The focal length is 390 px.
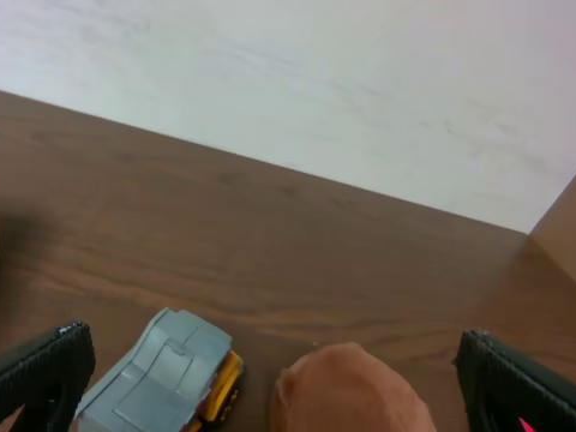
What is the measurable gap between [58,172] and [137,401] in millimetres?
332

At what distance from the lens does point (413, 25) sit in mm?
521

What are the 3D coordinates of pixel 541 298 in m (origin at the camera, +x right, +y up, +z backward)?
(0.336, -0.109, -0.527)

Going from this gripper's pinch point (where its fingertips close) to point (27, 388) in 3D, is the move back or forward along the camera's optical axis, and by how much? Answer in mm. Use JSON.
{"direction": "back", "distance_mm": 23}

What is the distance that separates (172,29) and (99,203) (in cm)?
26.2

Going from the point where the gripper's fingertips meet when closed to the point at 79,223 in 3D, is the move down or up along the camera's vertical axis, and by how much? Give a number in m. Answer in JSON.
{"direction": "up", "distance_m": 0.027}

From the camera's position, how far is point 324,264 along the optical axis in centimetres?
43.4

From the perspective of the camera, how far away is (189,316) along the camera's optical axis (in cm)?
21.4

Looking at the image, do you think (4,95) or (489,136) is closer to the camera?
(4,95)

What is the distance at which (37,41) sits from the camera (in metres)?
0.51

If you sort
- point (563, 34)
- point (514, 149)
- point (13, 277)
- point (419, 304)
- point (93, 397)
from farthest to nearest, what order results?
1. point (514, 149)
2. point (563, 34)
3. point (419, 304)
4. point (13, 277)
5. point (93, 397)

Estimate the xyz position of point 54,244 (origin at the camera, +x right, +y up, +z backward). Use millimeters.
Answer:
(-204, -25, -330)

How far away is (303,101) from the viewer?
1.857 ft

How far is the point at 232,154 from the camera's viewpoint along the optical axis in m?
0.60

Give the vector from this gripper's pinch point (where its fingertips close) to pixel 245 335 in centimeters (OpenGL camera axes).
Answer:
(-3.1, -6.3, -22.1)

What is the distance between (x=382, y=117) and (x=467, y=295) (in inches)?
10.89

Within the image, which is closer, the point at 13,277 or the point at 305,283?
the point at 13,277

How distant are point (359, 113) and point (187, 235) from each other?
325 mm

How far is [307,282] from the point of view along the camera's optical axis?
0.40 metres

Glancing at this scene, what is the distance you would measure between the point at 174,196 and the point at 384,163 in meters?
0.34

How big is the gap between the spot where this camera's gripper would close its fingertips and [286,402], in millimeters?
149

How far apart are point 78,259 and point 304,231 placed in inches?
9.98

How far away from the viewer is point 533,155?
626 millimetres

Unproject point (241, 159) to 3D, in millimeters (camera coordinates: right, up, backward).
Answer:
(-71, 87, -596)

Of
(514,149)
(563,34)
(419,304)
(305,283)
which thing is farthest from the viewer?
(514,149)

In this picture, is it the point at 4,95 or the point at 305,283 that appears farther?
the point at 4,95

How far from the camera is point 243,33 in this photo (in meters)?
0.51
